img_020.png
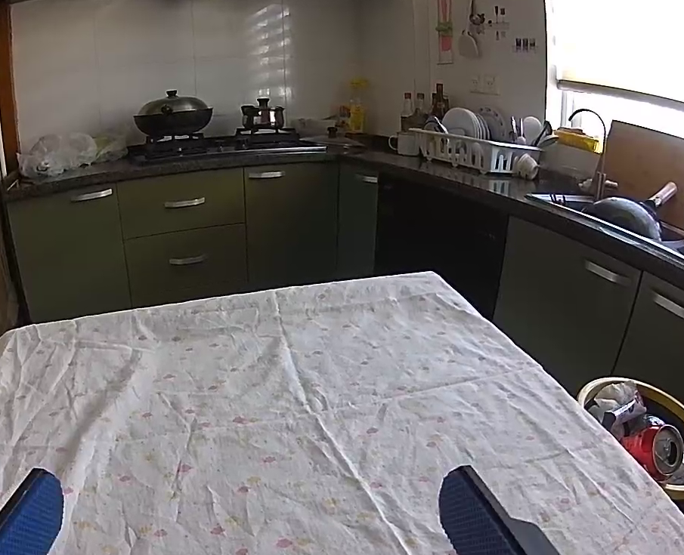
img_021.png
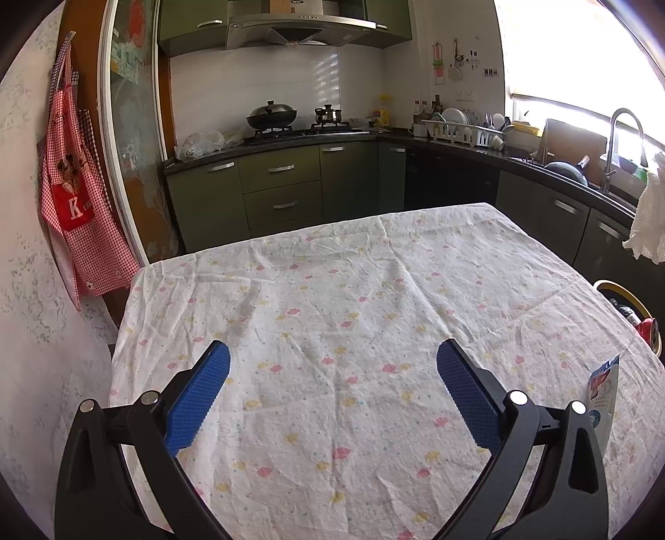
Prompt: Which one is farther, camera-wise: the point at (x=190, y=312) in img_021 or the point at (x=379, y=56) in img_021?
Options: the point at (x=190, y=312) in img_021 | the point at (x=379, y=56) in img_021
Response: the point at (x=379, y=56) in img_021

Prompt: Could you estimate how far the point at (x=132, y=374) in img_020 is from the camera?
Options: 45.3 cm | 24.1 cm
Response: 45.3 cm

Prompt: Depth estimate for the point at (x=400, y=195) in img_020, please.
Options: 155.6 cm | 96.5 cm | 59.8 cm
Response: 155.6 cm

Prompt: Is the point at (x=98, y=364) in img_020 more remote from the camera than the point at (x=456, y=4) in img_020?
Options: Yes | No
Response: No

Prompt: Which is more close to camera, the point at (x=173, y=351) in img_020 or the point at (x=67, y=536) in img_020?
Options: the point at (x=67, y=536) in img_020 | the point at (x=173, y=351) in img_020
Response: the point at (x=67, y=536) in img_020

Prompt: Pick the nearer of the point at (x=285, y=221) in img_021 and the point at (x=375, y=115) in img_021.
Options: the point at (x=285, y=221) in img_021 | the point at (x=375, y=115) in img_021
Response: the point at (x=285, y=221) in img_021

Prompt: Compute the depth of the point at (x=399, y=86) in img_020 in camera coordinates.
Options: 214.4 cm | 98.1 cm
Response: 214.4 cm

